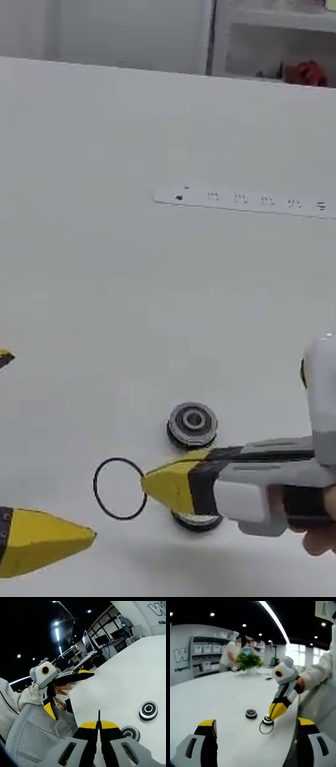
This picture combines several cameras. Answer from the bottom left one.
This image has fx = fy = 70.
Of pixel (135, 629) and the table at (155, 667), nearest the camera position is the table at (155, 667).
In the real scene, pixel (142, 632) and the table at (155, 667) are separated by 213 centimetres, point to point.
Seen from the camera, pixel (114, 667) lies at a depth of 39 centimetres.
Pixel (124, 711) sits 15 centimetres from the camera.
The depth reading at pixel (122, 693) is 21 centimetres.
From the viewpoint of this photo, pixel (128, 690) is 20 centimetres away.
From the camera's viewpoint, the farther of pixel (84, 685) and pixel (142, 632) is pixel (142, 632).
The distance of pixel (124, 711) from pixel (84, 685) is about 33 centimetres.
